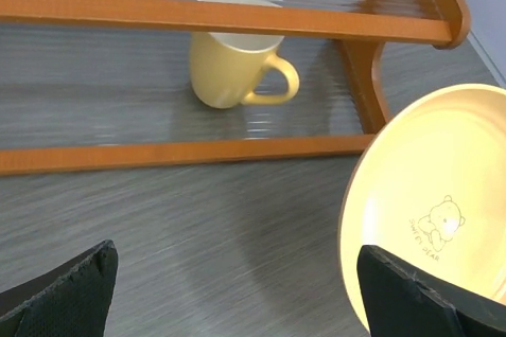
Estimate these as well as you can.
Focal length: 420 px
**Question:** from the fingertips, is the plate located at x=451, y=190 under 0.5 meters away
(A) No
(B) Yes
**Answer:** (B) Yes

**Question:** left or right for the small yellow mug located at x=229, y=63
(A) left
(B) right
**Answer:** (A) left

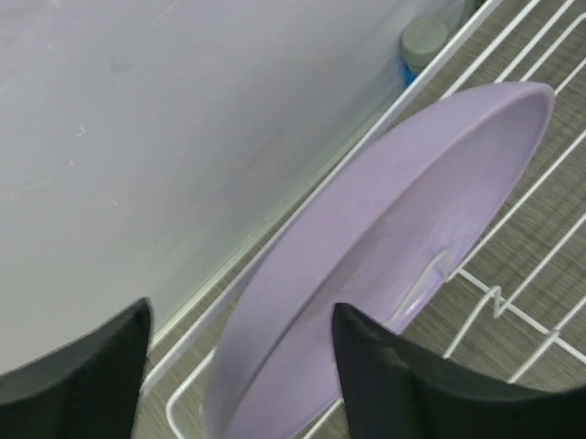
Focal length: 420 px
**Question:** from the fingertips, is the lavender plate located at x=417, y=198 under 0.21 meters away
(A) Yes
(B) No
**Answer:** (A) Yes

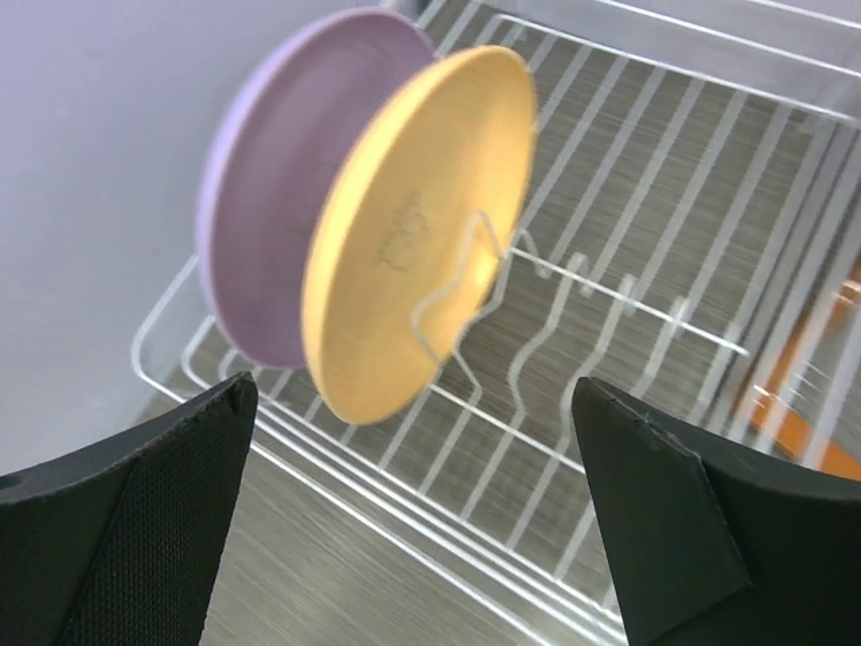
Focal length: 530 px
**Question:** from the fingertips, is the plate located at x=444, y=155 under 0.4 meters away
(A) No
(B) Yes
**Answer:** (B) Yes

